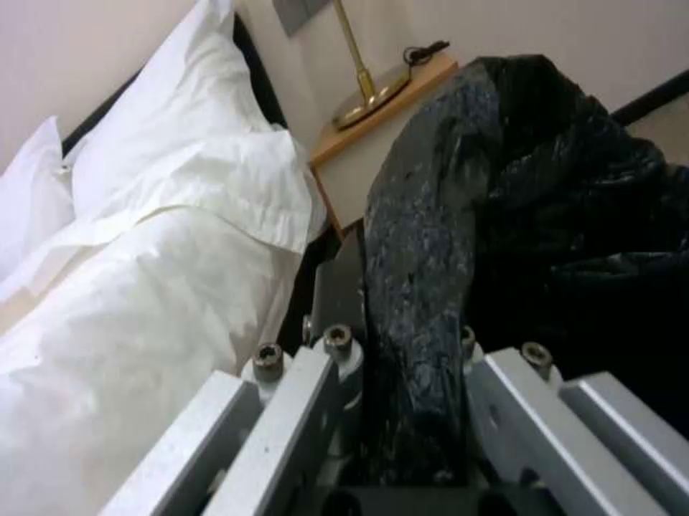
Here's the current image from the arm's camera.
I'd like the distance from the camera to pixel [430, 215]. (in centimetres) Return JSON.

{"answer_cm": 10.9}

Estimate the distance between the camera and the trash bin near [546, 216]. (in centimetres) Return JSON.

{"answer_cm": 16.4}

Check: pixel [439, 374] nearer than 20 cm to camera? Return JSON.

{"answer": true}

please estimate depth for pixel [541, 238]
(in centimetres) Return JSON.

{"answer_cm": 16.5}

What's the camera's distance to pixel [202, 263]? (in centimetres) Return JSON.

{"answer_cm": 51.1}

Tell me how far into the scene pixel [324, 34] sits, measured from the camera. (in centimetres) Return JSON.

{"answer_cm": 110.1}

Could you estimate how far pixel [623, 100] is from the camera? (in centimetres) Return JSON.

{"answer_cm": 106.5}

